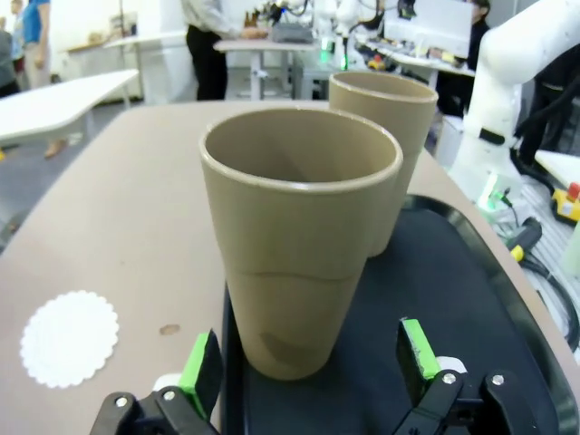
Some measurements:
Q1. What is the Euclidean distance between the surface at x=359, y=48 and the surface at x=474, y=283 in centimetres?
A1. 217.7 cm

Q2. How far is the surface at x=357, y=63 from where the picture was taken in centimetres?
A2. 190.3 cm

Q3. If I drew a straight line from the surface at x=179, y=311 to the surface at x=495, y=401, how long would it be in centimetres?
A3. 23.3 cm

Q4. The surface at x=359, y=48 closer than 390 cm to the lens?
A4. yes

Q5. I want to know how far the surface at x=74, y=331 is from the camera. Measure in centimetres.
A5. 22.3 cm

